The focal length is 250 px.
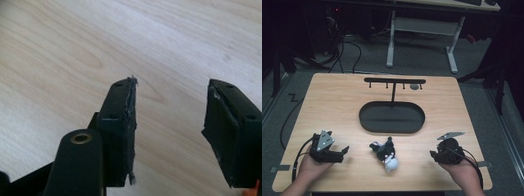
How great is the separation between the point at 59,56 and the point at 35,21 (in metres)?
0.034

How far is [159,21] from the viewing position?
6.86 inches

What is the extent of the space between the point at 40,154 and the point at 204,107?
0.364ft

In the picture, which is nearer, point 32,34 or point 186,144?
point 186,144

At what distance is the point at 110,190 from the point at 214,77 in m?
0.100

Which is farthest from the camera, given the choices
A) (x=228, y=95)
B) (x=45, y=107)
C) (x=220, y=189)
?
(x=45, y=107)

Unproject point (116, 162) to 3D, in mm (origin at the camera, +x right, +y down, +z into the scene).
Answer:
(-4, 20, 78)

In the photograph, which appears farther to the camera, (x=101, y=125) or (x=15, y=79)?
(x=15, y=79)

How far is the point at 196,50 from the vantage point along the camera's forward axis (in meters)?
0.167

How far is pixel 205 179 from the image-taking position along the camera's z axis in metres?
0.151

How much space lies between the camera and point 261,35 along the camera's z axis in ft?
0.540

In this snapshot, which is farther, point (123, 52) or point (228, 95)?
point (123, 52)

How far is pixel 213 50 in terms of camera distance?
0.545ft

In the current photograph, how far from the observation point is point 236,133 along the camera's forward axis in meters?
0.073

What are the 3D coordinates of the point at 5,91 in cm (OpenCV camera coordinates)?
(-8.6, -0.5, 17.6)

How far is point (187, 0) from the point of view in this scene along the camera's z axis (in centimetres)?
17.5

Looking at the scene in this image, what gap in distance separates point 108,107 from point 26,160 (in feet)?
0.356

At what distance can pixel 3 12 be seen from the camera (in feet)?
0.615

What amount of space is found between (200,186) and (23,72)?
0.461ft

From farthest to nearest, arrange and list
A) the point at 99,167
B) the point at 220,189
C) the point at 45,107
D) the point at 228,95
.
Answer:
1. the point at 45,107
2. the point at 220,189
3. the point at 228,95
4. the point at 99,167

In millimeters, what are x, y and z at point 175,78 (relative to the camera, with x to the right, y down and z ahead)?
(30, -13, 165)

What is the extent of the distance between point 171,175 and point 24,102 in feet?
0.357

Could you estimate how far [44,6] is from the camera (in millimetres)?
185
